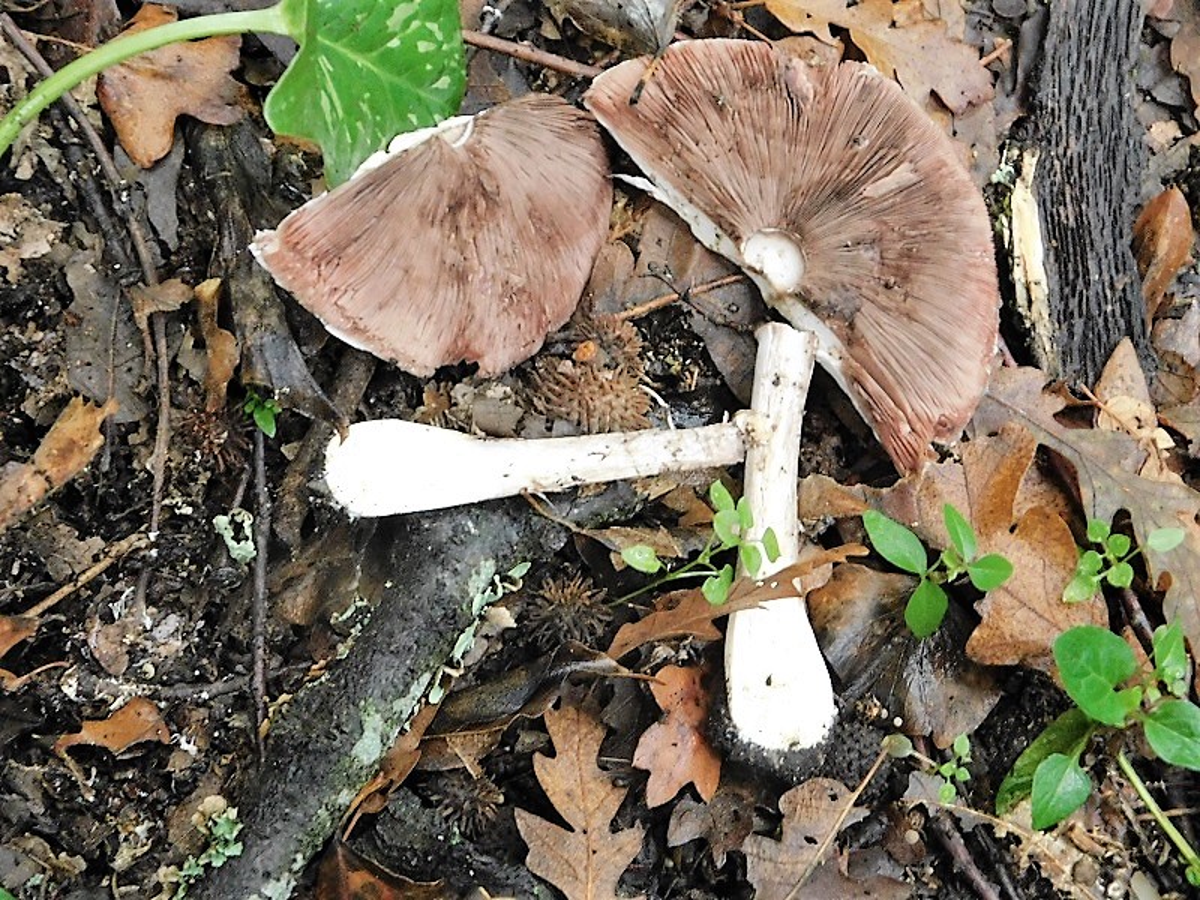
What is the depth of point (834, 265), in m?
0.553
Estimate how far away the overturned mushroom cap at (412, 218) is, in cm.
55.5
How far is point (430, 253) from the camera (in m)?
0.540
